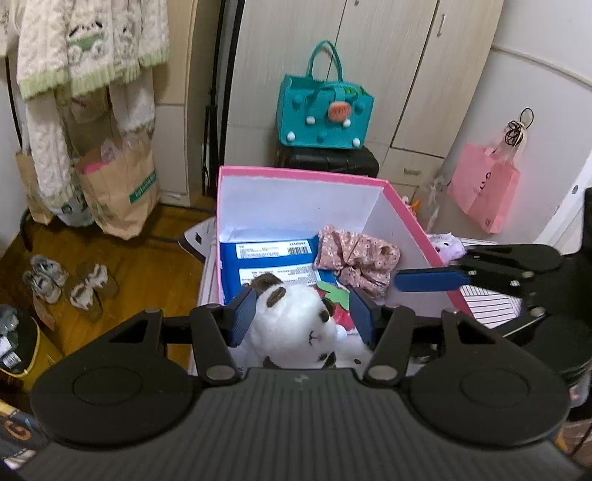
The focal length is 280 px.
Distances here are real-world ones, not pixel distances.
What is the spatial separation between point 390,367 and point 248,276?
10.05 inches

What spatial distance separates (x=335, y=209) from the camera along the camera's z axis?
0.355 meters

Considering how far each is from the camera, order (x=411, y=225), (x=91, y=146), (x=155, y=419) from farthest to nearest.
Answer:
(x=91, y=146) > (x=411, y=225) > (x=155, y=419)

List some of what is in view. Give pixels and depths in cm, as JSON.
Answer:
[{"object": "pink box", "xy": [296, 174], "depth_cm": 30.7}, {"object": "teal felt bag", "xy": [326, 111], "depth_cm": 80.8}, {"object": "pink floral cloth", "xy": [359, 259], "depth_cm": 30.7}, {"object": "pink bag", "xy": [485, 185], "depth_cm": 89.6}]

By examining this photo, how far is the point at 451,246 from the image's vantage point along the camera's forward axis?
1.186 ft

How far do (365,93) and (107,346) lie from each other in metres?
0.968

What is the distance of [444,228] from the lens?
1216mm

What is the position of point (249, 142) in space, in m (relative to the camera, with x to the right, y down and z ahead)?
(-0.196, -0.336, 1.023)

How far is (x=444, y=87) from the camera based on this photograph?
952 mm

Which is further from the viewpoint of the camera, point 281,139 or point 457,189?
point 457,189

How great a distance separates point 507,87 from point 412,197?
2.470 feet

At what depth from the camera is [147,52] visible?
25.76 inches

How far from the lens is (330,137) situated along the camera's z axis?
2.884ft

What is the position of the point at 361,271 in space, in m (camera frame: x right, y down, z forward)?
(0.074, 0.051, 0.327)

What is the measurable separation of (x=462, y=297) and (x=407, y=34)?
1008 mm

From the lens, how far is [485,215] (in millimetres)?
881

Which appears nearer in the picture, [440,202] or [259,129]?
[259,129]

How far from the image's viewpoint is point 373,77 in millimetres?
908
